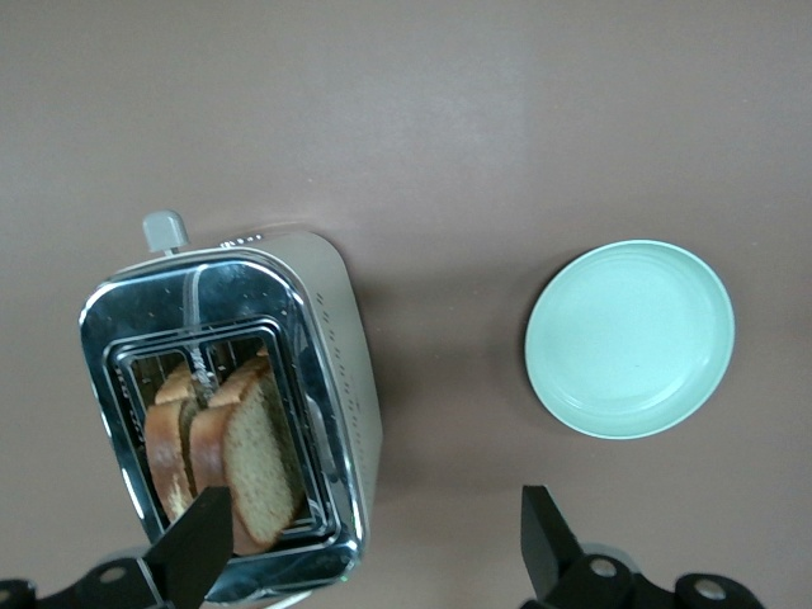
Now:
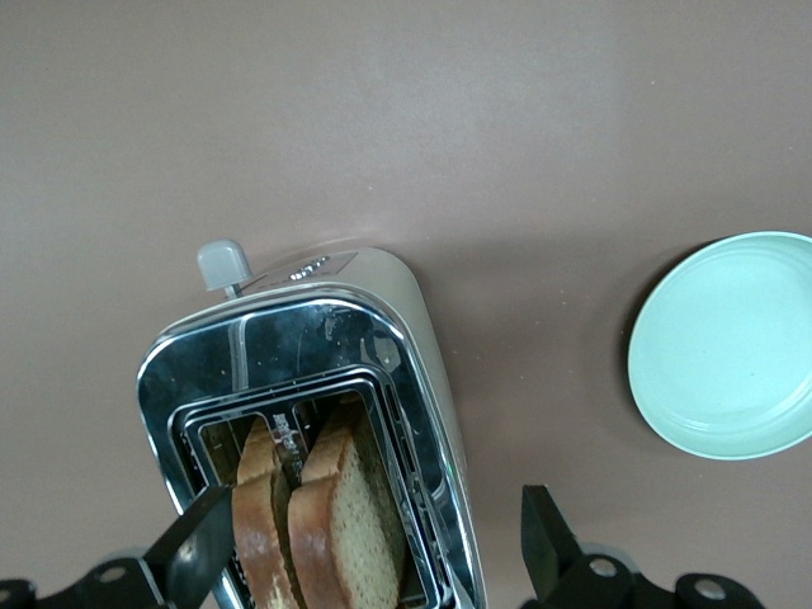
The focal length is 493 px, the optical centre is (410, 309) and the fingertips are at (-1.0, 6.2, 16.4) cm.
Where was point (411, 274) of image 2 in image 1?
[339, 257]
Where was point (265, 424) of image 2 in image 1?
[185, 361]
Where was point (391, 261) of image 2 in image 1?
[321, 244]
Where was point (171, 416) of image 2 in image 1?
[107, 349]
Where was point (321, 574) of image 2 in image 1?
[213, 475]
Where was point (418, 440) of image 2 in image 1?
[307, 381]
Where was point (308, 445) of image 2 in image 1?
[220, 382]
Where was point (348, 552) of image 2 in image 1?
[240, 464]
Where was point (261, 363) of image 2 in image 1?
[182, 308]
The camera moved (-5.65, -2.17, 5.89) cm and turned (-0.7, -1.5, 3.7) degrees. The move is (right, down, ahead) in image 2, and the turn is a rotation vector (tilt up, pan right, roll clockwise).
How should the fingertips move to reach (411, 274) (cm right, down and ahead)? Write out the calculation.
Same point in image 1: (339, 257)
Lens distortion: small
Corrected for the turn = (339, 257) rotated by (0.7, 1.5, -3.7) degrees = (349, 255)
Parallax in x = 349 − 411 = -62 px
Pixels from centre = 349 − 410 = -61 px
Depth = (focal length × move right − pixels from centre × move ahead) / parallax = (493 × (-5.65) − (-61) × 5.89) / (-62) = (-2785.45 − (-359.29)) / (-62) = -2426.16 / (-62) = 39.1 cm
Right of the camera = (x − centre x) × depth / focal length = (411 − 410) × 39.1 / 493 = 0.1 cm
Down from the camera = (y − centre y) × depth / focal length = (274 − 309) × 39.1 / 493 = -2.8 cm
Offset = (right, down, depth) − fingertips = (0.1, -2.8, 39.1) − (-1.0, 6.2, 16.4) = (1.1, -9.0, 22.7) cm
Between the fingers? no
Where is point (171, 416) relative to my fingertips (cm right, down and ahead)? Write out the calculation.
Same point in image 1: (107, 349)
Lens distortion: small
Corrected for the turn = (107, 349) rotated by (0.7, 1.5, -3.7) degrees = (128, 361)
Parallax in y = 361 − 416 = -55 px
Pixels from centre = 361 − 309 = 52 px
Depth = (focal length × move down − pixels from centre × move ahead) / parallax = (493 × (-2.17) − 52 × 5.89) / (-55) = (-1069.81 − 306.28) / (-55) = -1376.09 / (-55) = 25.0 cm
Right of the camera = (x − centre x) × depth / focal length = (171 − 410) × 25.0 / 493 = -12.1 cm
Down from the camera = (y − centre y) × depth / focal length = (416 − 309) × 25.0 / 493 = 5.4 cm
Offset = (right, down, depth) − fingertips = (-12.1, 5.4, 25.0) − (-1.0, 6.2, 16.4) = (-11.1, -0.8, 8.6) cm
Between the fingers? no
